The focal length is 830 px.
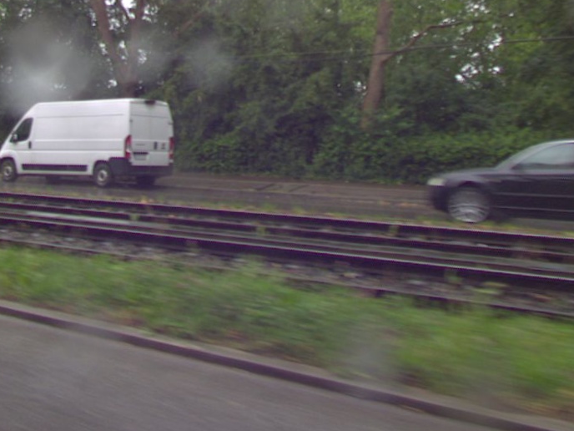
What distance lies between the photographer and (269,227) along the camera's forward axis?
1095cm

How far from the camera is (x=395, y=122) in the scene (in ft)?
83.0

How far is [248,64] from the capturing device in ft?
95.2

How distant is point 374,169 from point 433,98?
2.68 meters

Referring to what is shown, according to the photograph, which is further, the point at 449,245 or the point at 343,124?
the point at 343,124

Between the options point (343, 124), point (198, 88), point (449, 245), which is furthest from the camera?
point (198, 88)

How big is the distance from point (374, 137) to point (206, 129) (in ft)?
20.9

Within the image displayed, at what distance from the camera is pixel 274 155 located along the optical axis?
27.2 metres

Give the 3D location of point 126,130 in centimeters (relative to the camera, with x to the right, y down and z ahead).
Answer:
(-440, -222, 2233)

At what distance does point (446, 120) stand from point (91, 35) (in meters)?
13.4

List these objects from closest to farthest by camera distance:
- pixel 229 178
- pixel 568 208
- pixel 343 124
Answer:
pixel 568 208 < pixel 343 124 < pixel 229 178

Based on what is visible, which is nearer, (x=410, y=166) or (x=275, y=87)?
(x=410, y=166)

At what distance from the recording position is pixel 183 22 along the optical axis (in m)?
33.3

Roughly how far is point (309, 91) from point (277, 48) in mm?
3228

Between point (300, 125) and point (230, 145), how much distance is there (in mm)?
2416

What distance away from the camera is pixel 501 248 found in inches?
427

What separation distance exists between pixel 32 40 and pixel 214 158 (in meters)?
10.1

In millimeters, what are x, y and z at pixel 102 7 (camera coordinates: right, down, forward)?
(-7419, -8061, 32259)

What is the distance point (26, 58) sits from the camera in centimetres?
3098

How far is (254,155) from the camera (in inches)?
1082

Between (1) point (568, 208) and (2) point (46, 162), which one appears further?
(2) point (46, 162)

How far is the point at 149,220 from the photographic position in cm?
1201

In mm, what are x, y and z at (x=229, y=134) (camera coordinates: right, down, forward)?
(-1904, -2533, 27097)
